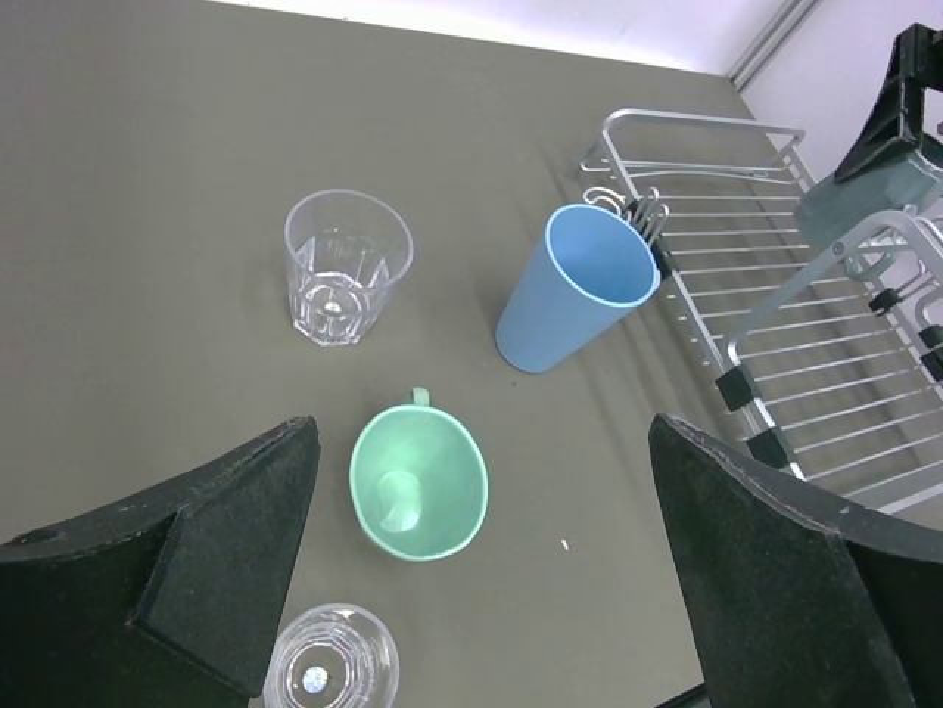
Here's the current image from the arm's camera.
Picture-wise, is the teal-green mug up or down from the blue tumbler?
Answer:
down
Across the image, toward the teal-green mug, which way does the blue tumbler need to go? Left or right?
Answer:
left
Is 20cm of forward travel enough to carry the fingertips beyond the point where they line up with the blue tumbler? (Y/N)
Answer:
N
